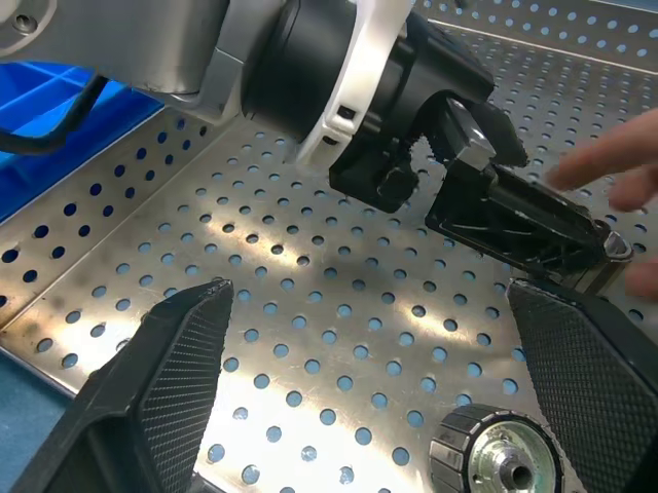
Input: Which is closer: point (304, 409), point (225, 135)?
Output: point (304, 409)
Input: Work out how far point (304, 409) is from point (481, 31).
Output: ~14.7 inches
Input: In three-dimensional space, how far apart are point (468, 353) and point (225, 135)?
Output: ~7.9 inches
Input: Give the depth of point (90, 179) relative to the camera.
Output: ~7.7 inches
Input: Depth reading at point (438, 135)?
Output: ~5.2 inches
